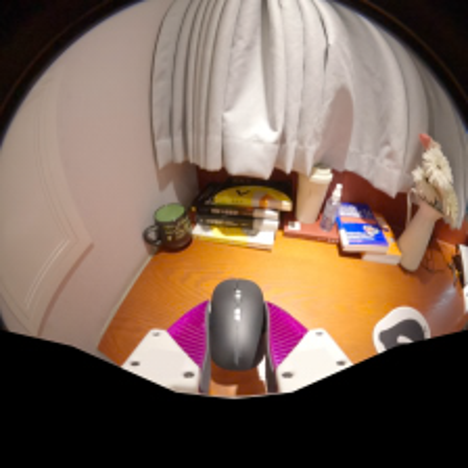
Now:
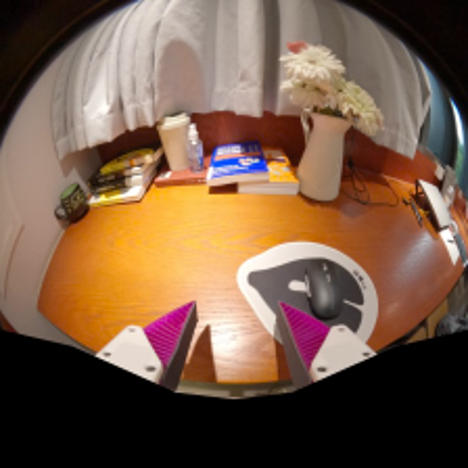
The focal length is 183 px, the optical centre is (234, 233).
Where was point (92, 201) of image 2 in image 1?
[199, 232]
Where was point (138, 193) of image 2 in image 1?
[271, 241]
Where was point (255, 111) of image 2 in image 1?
[393, 192]
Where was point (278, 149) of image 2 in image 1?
[381, 216]
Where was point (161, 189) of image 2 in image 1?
[289, 239]
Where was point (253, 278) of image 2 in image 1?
[381, 336]
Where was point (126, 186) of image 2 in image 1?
[253, 229]
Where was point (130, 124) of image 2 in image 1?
[288, 165]
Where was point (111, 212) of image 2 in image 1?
[233, 254]
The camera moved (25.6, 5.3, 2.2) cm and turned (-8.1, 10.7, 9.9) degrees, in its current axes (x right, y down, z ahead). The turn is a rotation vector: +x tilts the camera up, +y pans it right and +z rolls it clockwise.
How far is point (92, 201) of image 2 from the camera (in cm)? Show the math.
In image 1: (199, 232)
Lens distortion: too large to triangulate
Depth by eye ≈ 43.2 cm
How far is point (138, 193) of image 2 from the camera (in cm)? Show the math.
In image 1: (271, 241)
Lens distortion: too large to triangulate
Depth by eye ≈ 42.8 cm
